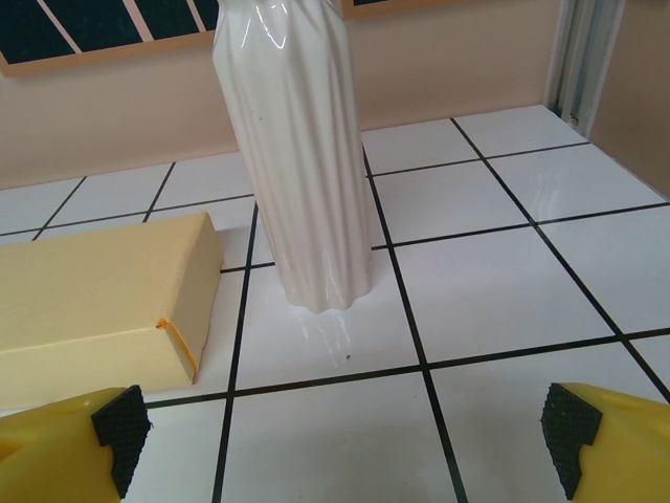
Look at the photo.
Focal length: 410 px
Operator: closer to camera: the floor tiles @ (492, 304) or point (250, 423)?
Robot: Point (250, 423)
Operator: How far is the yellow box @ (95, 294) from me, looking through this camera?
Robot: 22.1cm
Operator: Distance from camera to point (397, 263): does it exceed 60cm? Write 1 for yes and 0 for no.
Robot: 0
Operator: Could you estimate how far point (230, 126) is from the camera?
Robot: 46.2cm
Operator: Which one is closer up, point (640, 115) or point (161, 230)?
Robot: Point (161, 230)
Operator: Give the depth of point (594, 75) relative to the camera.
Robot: 40.2cm
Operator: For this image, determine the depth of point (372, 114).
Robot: 46.2cm
